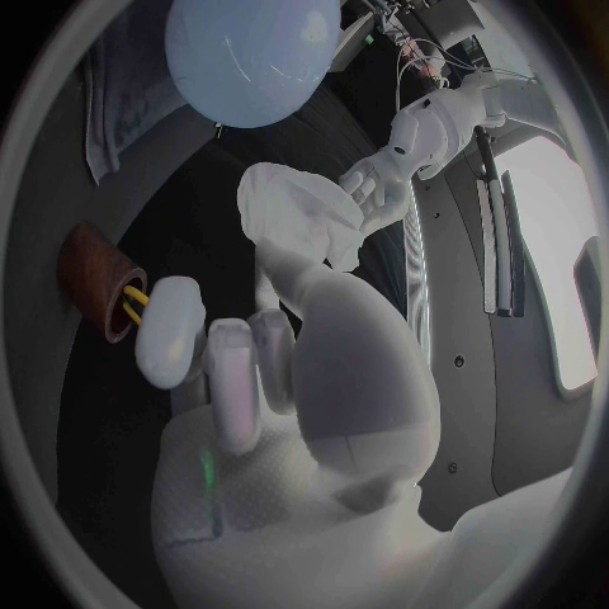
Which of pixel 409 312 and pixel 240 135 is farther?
pixel 409 312

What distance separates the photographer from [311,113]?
1.157 m

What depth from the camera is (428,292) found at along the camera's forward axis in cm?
141.2

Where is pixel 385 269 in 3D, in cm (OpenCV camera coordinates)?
(73.9, -24.1, 135.9)

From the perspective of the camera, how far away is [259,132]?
0.788 m

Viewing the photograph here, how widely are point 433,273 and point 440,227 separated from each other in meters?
0.501

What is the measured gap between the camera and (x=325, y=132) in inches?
47.22

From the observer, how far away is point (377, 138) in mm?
1954

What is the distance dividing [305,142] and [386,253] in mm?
1030

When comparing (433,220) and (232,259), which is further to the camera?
(433,220)

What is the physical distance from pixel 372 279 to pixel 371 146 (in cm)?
176.6

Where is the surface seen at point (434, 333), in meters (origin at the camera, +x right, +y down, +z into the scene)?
(1.202, 0.204, 1.237)

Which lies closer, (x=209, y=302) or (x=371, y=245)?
(x=209, y=302)

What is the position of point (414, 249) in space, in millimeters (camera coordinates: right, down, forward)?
(1332, -513, 1687)

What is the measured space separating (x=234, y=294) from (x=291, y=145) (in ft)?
2.854

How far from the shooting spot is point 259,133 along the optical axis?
2.575ft

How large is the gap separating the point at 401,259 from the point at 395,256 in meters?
0.187

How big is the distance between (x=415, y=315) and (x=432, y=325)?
185 millimetres

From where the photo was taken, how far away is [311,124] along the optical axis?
1105mm

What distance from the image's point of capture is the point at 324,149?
3.669 feet

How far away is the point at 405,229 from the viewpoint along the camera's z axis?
6.174 ft
